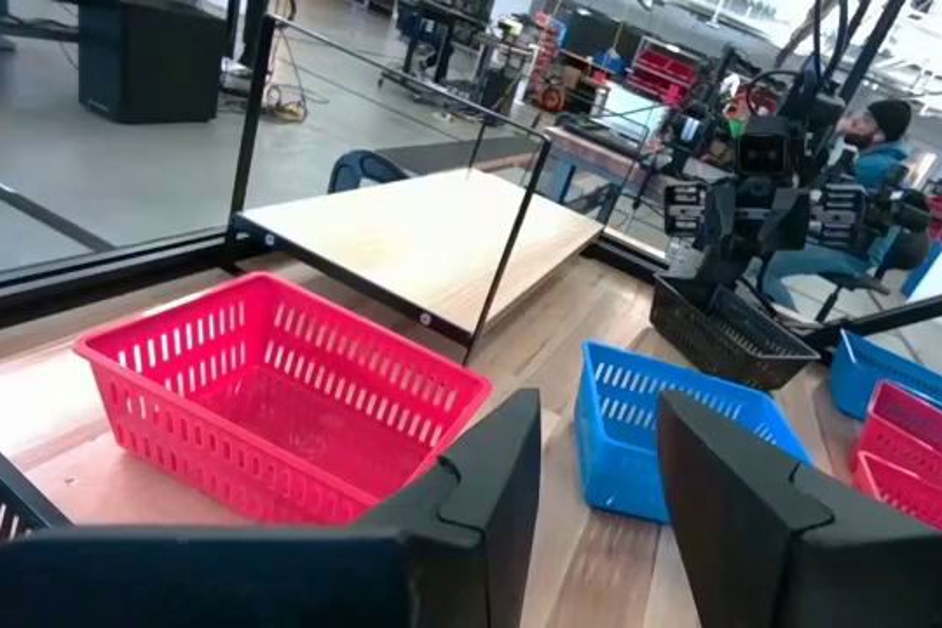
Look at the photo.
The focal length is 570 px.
**Question:** How far does the TCP still need to travel forward to reach the level of the red basket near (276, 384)? Roughly is fine.
**Answer:** about 0.20 metres

**Question:** Is the gripper to the left of the red basket in the image?
**Answer:** no

